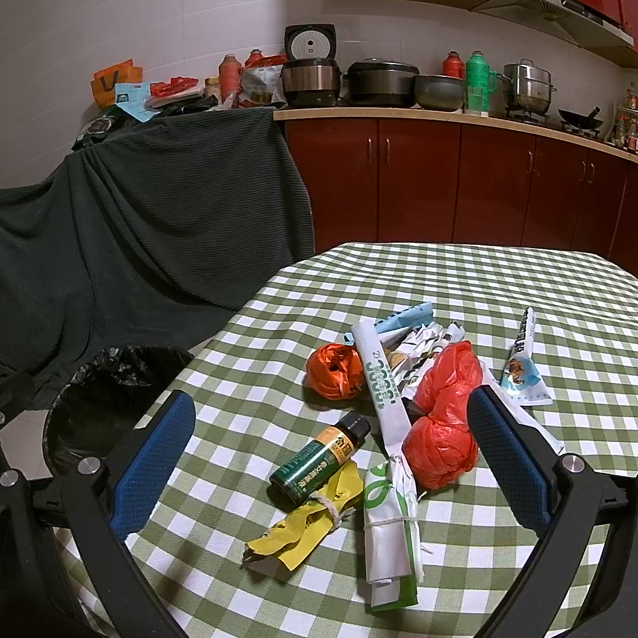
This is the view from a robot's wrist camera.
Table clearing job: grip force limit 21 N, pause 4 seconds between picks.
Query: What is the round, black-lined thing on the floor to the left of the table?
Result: a trash bin
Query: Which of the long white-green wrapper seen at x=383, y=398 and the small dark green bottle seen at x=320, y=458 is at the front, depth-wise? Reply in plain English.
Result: Of the two, the long white-green wrapper seen at x=383, y=398 and the small dark green bottle seen at x=320, y=458, the one nearest the camera is the small dark green bottle.
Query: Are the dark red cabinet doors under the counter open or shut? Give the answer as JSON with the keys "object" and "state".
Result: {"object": "dark red cabinet doors", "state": "shut"}
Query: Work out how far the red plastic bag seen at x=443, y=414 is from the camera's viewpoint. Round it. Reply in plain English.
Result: From the viewpoint of this photo, the red plastic bag seen at x=443, y=414 is 0.17 meters away.
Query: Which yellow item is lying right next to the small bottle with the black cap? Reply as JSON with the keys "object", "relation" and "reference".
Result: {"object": "yellow wrapper", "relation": "next to", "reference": "small bottle with black cap"}
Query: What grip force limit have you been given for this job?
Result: 21 N
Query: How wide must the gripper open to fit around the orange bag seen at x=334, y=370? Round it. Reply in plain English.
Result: A gripper closing on the orange bag seen at x=334, y=370 needs an opening of about 0.04 meters.
